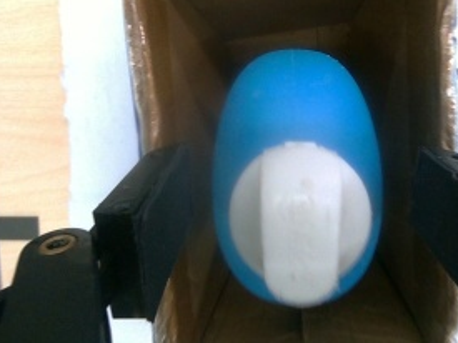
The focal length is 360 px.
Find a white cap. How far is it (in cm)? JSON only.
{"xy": [300, 200], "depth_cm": 7.2}
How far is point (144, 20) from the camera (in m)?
0.117
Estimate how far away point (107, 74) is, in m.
0.292
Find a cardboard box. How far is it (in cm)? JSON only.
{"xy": [227, 2], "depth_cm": 18.1}
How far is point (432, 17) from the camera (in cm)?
11.2
